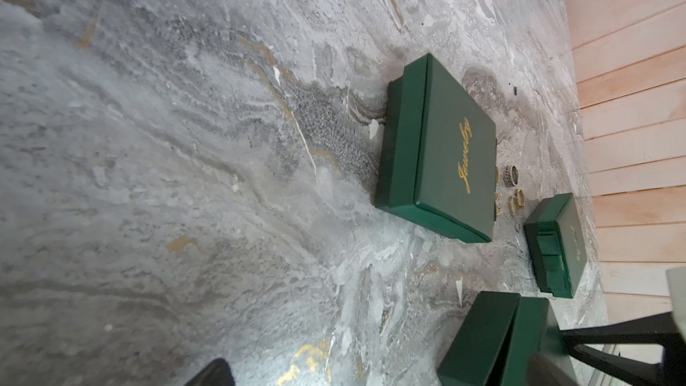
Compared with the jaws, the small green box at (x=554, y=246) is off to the right.
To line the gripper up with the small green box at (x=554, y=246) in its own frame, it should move 178 mm right and 85 mm down.
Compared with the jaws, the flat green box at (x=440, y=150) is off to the right.
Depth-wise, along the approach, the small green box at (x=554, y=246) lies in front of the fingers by 185 mm.
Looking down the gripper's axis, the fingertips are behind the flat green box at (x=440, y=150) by 94 mm.
